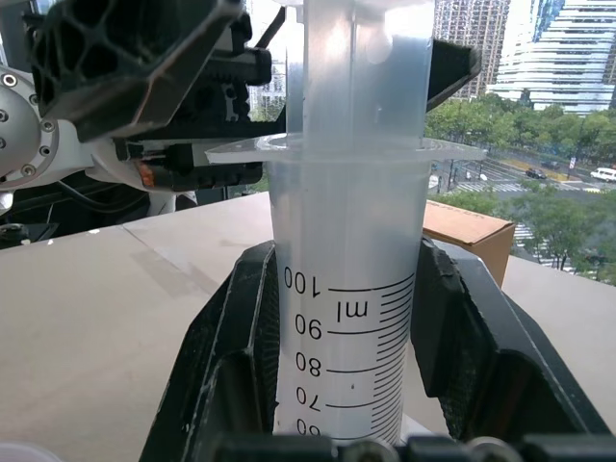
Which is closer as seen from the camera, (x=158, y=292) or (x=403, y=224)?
(x=403, y=224)

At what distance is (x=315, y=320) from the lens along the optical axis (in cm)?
8.1

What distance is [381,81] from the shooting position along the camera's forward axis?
2.81 inches

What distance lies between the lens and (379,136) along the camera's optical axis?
73mm

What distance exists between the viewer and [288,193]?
0.253 ft

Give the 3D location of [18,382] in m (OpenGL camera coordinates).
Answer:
(-0.223, -0.120, -0.296)

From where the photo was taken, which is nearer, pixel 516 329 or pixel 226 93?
pixel 516 329

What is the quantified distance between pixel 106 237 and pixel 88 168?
16.03 inches

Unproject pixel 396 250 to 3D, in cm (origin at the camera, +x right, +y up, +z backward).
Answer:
(1.9, -0.4, -7.7)

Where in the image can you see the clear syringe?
(347, 337)

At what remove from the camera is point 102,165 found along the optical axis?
20.0cm

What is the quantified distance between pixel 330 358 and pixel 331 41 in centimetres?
6.4

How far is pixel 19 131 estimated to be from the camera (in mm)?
184

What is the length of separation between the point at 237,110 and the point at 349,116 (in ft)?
0.246

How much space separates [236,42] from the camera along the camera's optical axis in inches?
4.79

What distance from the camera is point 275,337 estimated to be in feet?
0.266

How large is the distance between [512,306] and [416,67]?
0.156ft

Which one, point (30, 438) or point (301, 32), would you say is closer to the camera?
point (301, 32)
